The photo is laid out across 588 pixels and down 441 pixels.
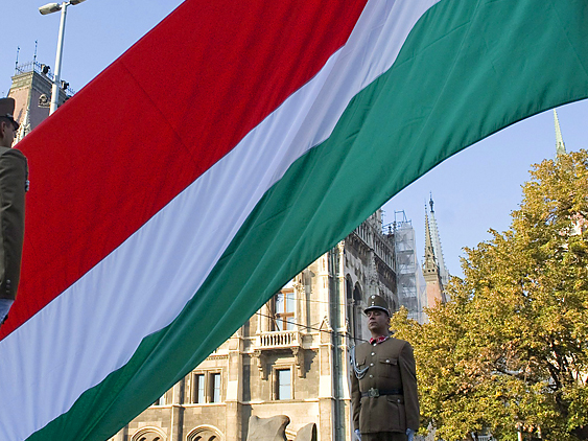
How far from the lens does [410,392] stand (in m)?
7.90

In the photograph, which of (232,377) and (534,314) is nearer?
(534,314)

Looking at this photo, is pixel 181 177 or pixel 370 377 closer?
pixel 181 177

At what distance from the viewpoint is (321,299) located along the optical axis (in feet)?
131

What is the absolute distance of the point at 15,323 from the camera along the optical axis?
215 inches

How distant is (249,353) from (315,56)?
3472 cm

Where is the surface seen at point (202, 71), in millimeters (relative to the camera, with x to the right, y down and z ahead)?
(-599, -973, 5474)

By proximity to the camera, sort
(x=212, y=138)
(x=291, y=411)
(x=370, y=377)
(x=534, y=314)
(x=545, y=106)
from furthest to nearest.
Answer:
(x=291, y=411)
(x=534, y=314)
(x=370, y=377)
(x=212, y=138)
(x=545, y=106)

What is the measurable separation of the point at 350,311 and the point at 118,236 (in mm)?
37269

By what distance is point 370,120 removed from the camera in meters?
4.86

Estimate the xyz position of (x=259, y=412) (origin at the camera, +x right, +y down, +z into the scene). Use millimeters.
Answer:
(-1581, 8411, 37963)

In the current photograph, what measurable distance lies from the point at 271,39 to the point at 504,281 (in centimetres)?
1656

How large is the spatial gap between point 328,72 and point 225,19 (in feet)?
3.02

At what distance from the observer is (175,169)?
17.4ft

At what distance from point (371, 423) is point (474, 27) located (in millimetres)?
4255

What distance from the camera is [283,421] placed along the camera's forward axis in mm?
37270

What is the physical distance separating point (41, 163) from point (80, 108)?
0.49 m

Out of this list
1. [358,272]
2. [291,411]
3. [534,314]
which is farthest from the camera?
[358,272]

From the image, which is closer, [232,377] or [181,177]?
[181,177]

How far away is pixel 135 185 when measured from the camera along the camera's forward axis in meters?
5.41

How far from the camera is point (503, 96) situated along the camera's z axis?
180 inches

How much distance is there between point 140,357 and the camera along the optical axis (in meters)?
4.82

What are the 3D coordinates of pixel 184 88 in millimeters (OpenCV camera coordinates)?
(-717, -866, 5484)
